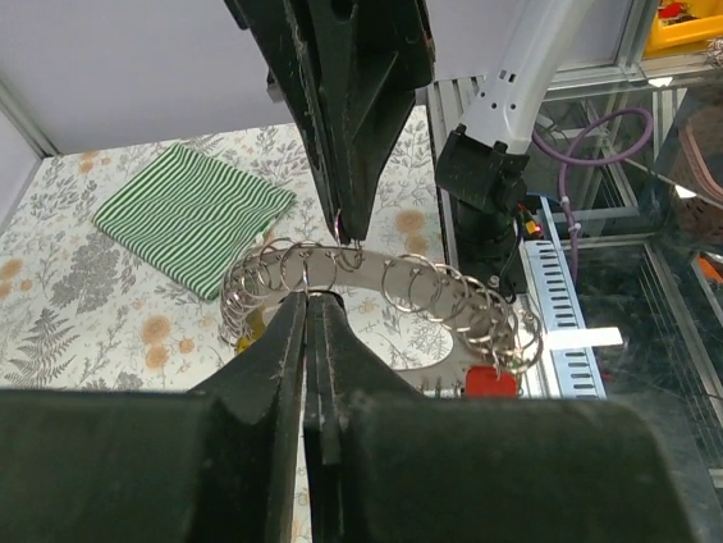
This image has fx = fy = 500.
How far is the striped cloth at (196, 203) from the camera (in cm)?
77.4
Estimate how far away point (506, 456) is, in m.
0.031
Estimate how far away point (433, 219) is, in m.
0.651
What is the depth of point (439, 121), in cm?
76.8
